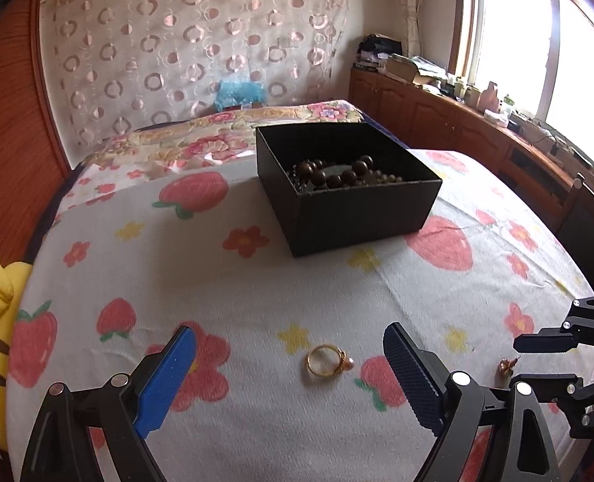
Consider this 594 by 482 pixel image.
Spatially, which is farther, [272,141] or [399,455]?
[272,141]

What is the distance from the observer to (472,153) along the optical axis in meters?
1.11

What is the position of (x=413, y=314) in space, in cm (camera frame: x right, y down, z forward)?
(8.1, 5.0, 15.6)

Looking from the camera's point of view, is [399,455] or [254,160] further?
[254,160]

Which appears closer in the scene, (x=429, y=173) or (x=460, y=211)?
(x=429, y=173)

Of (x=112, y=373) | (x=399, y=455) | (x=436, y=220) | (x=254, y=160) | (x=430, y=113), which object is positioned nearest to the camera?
(x=399, y=455)

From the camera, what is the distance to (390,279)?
17.8 cm

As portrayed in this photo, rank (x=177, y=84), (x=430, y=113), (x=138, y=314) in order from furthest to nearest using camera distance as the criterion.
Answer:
(x=177, y=84)
(x=430, y=113)
(x=138, y=314)

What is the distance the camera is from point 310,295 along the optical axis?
0.541 feet

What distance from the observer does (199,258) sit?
18.3cm

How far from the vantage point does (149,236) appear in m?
0.20

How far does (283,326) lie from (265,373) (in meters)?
0.03

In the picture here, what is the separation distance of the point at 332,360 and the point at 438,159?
0.36 meters

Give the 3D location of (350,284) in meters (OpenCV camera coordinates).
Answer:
(0.037, 0.030, 0.173)

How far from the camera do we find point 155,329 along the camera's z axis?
13.8cm

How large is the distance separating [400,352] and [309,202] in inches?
3.87

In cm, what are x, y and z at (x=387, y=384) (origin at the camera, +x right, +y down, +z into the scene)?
(5.3, 8.2, 12.2)

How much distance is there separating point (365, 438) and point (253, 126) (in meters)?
1.22

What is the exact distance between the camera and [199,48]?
4.404 feet

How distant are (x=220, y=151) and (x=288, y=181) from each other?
86.7cm

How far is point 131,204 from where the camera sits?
0.23m

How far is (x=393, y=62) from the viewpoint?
141.1cm

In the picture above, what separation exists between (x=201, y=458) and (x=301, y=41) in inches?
87.41
